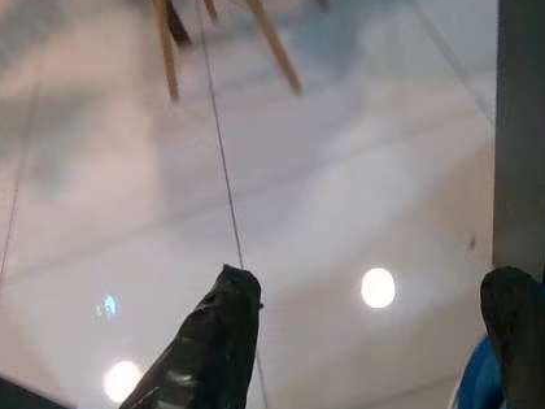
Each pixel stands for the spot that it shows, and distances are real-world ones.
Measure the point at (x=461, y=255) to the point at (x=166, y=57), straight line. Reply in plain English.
The segment joining the point at (x=461, y=255) and the point at (x=166, y=57) has a length of 0.859 m.
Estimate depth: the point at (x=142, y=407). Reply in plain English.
From the viewpoint of this photo, the point at (x=142, y=407) is 0.069 m away.
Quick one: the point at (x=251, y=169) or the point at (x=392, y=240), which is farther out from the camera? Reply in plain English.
In terms of distance to the camera, between the point at (x=392, y=240) and the point at (x=251, y=169) the larger belongs to the point at (x=251, y=169).
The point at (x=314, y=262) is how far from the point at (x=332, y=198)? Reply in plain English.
From the point at (x=332, y=198) to the point at (x=314, y=262) it is 0.146 m.
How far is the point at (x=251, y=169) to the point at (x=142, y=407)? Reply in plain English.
Straight-line distance, the point at (x=251, y=169) to the point at (x=142, y=407): 1.081 m.
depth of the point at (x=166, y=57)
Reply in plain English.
The point at (x=166, y=57) has a depth from the camera of 1.332 m.
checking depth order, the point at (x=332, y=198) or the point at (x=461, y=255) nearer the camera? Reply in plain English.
Of the point at (x=332, y=198) and the point at (x=461, y=255), the camera is closer to the point at (x=461, y=255).
